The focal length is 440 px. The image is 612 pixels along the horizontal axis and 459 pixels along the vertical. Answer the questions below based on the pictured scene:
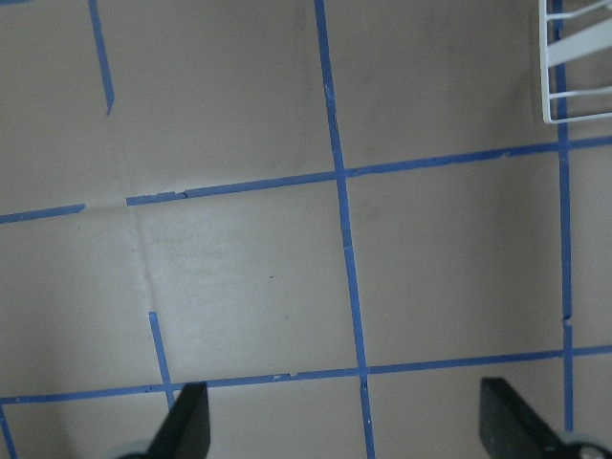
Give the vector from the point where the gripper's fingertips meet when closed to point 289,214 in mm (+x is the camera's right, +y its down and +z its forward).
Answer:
(-33, -77, 348)

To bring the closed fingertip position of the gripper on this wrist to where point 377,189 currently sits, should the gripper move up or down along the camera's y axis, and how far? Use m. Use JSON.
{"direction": "up", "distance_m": 0.104}

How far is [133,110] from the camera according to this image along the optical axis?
496 millimetres

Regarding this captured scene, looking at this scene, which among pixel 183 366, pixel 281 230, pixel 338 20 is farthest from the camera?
pixel 183 366

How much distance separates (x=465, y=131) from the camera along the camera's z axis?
0.48m

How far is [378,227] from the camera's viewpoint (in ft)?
1.65

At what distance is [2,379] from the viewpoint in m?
0.58

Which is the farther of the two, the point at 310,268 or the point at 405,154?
the point at 310,268

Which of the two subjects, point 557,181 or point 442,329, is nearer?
point 557,181

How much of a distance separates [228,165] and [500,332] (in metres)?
0.37

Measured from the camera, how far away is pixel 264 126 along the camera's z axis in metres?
0.49

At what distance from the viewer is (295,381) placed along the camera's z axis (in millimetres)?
551

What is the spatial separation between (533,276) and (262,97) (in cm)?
36.4

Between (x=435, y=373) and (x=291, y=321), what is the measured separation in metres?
0.18

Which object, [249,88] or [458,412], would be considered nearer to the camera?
[249,88]

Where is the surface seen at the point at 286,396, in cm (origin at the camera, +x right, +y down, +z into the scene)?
(-2.6, 20.7, 55.6)

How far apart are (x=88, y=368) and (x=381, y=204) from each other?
1.389 ft

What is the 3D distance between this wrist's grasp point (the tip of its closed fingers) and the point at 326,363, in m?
0.40

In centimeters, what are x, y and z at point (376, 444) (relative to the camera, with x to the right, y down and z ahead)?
(8.7, 26.9, 56.0)

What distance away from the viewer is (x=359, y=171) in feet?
1.62

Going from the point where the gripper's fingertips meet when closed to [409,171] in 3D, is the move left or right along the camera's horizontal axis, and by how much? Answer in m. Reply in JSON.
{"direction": "right", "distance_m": 0.100}

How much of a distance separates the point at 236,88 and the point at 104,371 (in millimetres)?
390

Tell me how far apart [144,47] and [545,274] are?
511 mm

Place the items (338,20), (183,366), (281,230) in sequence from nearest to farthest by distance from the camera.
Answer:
(338,20), (281,230), (183,366)

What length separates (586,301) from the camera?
50.5cm

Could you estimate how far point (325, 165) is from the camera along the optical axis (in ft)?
1.62

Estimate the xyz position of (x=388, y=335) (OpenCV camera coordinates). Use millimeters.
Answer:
(97, 124, 530)
